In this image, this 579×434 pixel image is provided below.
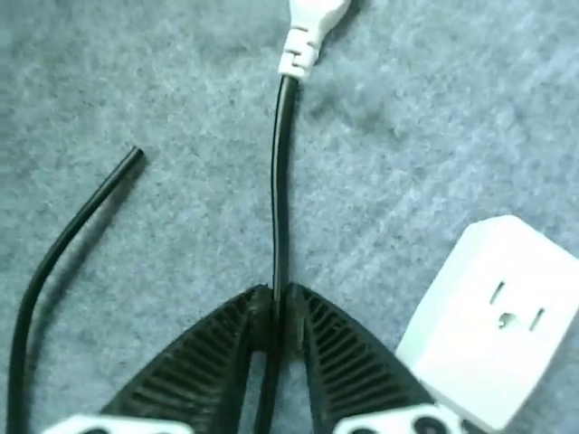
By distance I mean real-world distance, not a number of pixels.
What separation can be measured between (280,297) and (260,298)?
0.020m

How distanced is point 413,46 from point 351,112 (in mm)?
37

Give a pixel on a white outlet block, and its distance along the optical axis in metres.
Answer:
[488, 316], 0.125 metres

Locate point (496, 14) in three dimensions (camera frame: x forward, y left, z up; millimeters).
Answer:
(163, -78, 81)

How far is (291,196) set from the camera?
15.6 centimetres

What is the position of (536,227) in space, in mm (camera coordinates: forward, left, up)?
(155, -89, -4)

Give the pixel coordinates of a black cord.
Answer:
(280, 180)

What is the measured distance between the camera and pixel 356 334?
0.106 meters

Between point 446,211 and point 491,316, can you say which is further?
point 446,211

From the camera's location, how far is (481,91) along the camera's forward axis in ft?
0.523

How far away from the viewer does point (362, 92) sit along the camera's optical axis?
0.155 meters

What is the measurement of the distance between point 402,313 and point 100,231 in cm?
11.8

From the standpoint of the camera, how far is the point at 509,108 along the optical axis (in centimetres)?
15.9

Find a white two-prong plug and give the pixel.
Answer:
(312, 23)

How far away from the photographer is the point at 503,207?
155 millimetres

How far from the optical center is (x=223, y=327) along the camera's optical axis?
10.8cm

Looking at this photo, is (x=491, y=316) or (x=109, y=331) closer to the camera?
(x=491, y=316)

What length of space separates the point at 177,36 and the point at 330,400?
14.6 centimetres

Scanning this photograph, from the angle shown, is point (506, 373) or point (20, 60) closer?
point (506, 373)

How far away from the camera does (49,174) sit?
0.526 ft
